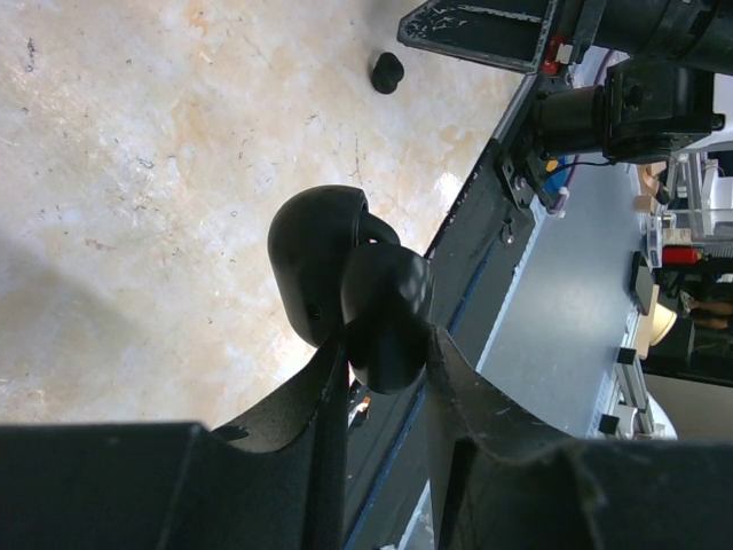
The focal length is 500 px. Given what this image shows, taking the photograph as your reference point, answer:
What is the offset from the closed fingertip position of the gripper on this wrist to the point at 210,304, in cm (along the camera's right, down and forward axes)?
(-8.1, -0.6, 8.9)

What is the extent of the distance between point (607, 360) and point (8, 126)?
2.555 ft

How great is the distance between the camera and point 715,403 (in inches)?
148.77

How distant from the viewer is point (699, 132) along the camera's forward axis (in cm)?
37.2

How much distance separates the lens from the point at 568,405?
24.45 inches

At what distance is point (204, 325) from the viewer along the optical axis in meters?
0.236

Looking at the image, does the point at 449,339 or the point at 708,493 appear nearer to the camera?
the point at 708,493

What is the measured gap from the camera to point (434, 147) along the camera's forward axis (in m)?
0.370

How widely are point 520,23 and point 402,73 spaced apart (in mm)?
85

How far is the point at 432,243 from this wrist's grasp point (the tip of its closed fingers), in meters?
0.236

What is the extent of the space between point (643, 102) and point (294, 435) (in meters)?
0.426

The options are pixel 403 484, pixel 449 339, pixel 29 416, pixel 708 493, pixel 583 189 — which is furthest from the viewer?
pixel 583 189

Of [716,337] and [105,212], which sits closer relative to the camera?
[105,212]

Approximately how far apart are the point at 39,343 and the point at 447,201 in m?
0.285

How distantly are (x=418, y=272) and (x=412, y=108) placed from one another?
0.258m

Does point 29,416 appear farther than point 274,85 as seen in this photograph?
No

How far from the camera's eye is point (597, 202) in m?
0.663

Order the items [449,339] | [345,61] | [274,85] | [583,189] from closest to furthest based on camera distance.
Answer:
[449,339] < [274,85] < [345,61] < [583,189]

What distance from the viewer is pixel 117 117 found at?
0.201m

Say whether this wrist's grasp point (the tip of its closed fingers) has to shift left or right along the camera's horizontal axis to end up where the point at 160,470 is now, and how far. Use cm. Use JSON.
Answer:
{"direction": "left", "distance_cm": 2.1}

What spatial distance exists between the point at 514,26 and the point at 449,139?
12.5 centimetres

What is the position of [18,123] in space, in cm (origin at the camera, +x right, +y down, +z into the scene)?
(-12.1, -5.3, 17.7)

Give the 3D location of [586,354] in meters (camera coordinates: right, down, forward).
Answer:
(0.304, 0.109, 0.664)

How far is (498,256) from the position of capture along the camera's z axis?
0.448 metres

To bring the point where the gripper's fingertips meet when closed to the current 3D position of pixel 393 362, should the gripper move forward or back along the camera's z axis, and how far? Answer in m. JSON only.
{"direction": "back", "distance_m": 0.020}

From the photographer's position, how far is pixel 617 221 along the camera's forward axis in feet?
2.453

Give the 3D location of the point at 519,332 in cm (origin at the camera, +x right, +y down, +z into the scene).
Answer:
(15.5, 5.8, 49.4)
